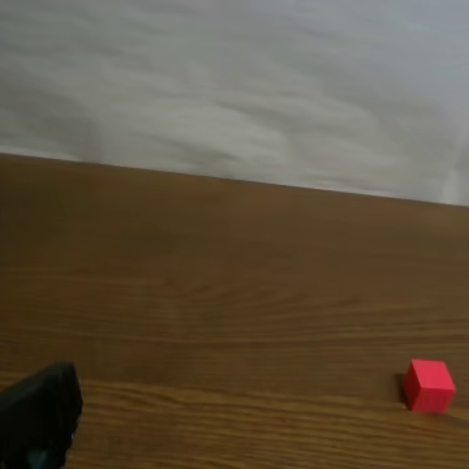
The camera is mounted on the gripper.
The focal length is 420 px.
Operator: my fingertips and the small red cube at 430,384, less than 100 millimeters apart? Reply YES or NO.
Robot: NO
